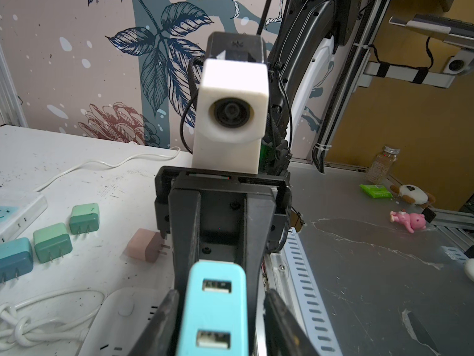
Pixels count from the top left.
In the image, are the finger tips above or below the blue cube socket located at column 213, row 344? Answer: above
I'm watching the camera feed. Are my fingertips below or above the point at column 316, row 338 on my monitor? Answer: above
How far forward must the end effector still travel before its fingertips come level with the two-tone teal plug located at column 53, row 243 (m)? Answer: approx. 0.173 meters
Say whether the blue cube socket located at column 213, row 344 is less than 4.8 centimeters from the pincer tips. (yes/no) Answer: yes
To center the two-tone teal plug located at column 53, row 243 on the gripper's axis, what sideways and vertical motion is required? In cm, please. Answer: 24.3 centimeters to the left, then 12.7 centimeters down
